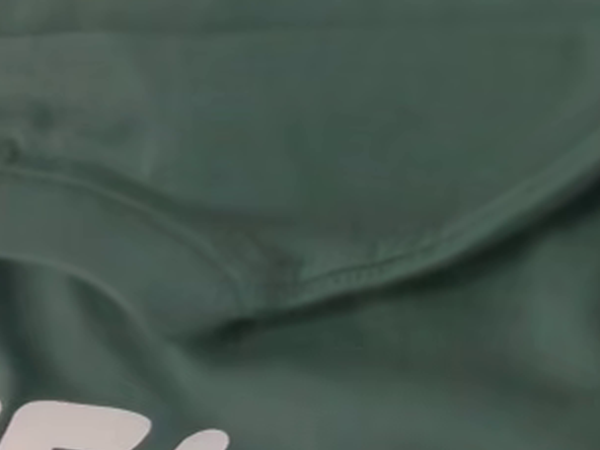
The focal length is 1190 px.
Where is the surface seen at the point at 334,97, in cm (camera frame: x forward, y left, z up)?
(29.3, -0.8, 3.1)

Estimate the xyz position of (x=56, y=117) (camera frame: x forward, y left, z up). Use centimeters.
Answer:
(33.4, 6.6, 2.9)

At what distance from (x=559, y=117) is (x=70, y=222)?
0.131 meters

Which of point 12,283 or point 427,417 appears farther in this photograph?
point 12,283

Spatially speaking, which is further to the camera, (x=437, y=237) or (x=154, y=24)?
(x=154, y=24)

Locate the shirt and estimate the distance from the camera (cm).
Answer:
[405, 139], 27.9 cm

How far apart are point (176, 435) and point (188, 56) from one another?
0.104 meters

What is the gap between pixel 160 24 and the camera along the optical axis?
0.329 metres

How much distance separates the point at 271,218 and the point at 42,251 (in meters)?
0.067

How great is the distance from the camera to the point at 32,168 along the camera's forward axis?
1.082 feet

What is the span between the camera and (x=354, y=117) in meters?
0.288

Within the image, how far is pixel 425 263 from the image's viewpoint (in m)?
0.249

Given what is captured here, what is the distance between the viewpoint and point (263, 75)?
306 mm

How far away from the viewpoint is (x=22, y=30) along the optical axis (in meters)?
0.353

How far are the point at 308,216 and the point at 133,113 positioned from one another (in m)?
0.066

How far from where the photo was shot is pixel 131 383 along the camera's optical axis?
0.286 m

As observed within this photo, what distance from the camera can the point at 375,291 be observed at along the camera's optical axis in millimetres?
258
